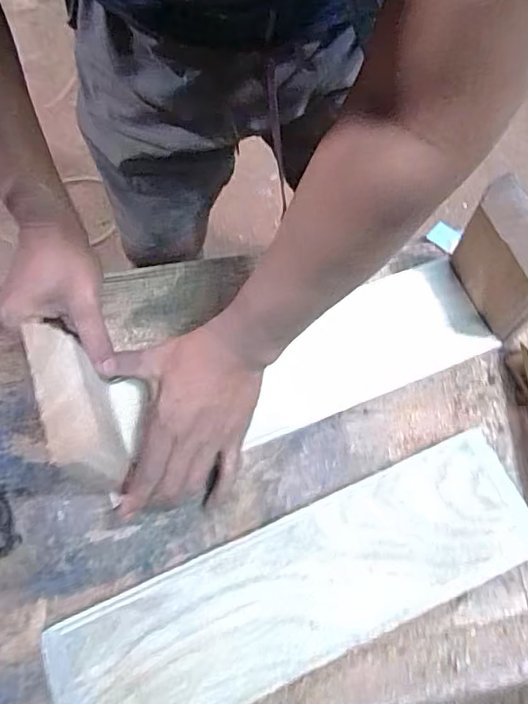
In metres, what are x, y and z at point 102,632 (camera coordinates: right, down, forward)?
(-0.119, 0.205, 0.449)

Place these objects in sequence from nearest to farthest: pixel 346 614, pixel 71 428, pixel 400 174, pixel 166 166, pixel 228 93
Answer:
1. pixel 400 174
2. pixel 71 428
3. pixel 346 614
4. pixel 228 93
5. pixel 166 166

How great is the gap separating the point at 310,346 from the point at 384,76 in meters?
0.32

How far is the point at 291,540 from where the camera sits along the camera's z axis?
0.46 metres

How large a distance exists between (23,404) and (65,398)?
175mm

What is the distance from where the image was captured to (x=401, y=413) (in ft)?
1.72

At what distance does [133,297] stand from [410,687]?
42.1 cm

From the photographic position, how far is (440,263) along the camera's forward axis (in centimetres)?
54.7

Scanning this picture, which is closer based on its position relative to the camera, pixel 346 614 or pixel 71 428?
pixel 71 428

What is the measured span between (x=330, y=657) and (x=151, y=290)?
0.36 meters

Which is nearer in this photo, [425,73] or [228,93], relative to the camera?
[425,73]

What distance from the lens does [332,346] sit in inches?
21.83

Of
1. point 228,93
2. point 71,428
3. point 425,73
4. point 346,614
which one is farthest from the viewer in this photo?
point 228,93

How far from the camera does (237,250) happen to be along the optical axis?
1355 mm

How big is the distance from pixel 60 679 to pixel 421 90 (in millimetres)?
471

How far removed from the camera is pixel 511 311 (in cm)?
47.0

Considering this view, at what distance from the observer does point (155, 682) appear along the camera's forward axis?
0.43 meters

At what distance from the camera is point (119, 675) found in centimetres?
43.7

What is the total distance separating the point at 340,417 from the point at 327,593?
0.484ft

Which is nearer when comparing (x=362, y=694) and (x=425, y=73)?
(x=425, y=73)

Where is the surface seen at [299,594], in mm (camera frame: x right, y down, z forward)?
(29, 182, 447)

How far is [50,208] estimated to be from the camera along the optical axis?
0.43 meters

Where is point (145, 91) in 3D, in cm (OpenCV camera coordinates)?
(-11.6, -25.9, 52.2)
